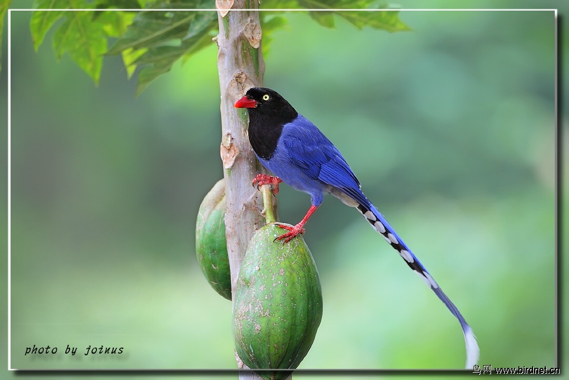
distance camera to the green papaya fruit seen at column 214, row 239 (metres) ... 1.48
